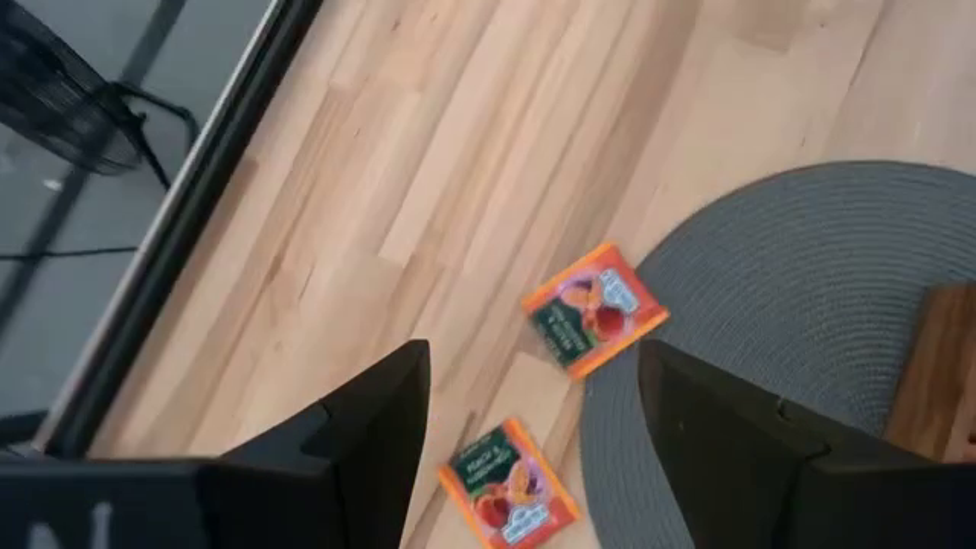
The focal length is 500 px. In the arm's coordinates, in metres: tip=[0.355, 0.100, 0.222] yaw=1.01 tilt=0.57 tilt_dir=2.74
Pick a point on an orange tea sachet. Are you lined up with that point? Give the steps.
Orange tea sachet: pixel (595, 310)
Where the gripper would land: (543, 379)
Error right in the picture ≈ 0.036 m
Error up in the picture ≈ 0.045 m
Picture right, in the arm's axes = (cos(yaw), sin(yaw)) = (cos(1.01), sin(1.01)) = (0.532, 0.847)
Picture up, in the arm's axes = (-sin(yaw), cos(yaw)) = (-0.847, 0.532)
Move = error right × picture right + error up × picture up = 0.036 × (0.532, 0.847) + 0.045 × (-0.847, 0.532) = (-0.019, 0.054) m
New position = tip + move = (0.355, 0.100) + (-0.019, 0.054) = (0.336, 0.154) m
Length of the move = √((-0.019)² + 0.054²) = 0.057 m
Lined up (within 0.02 m)? 0.057 ≥ 0.02, so no
